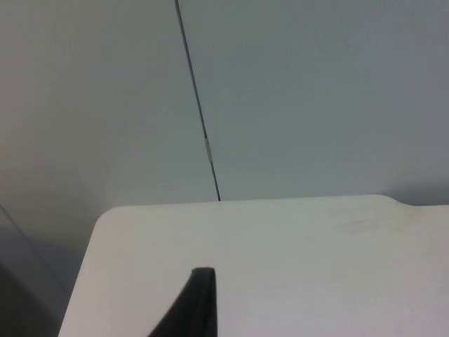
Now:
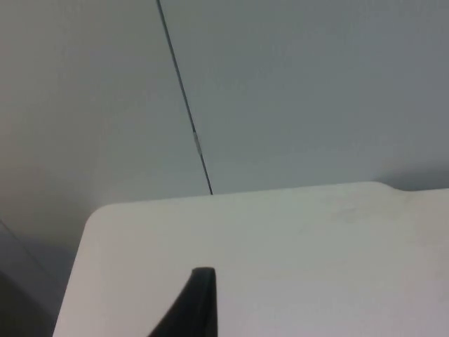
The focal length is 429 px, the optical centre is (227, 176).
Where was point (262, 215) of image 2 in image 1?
[268, 223]
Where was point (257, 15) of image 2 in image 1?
[271, 27]
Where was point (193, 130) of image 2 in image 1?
[205, 137]
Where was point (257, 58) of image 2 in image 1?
[270, 68]
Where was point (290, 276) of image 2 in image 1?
[294, 284]
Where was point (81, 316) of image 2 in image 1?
[87, 315]
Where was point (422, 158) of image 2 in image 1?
[429, 172]
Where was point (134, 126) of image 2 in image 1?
[147, 130]
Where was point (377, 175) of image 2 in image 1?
[384, 188]
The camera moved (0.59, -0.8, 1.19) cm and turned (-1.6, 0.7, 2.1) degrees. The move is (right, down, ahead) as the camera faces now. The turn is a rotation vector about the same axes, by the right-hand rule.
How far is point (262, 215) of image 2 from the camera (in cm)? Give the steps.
Match in image 1: (268, 223)
Lens distortion: small
With the camera's turn undone = (268, 223) rotated by (1.6, -0.7, -2.1) degrees = (264, 209)
Parallax in y = 209 - 215 = -6 px, too small to triangulate
Estimated depth ≈ 69.9 cm
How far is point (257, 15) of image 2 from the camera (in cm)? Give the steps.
Match in image 1: (271, 27)
Lens distortion: small
With the camera's turn undone = (271, 27) rotated by (1.6, -0.7, -2.1) degrees = (260, 12)
Parallax in x = 260 - 257 = 3 px, too small to triangulate
Estimated depth ≈ 49.5 cm
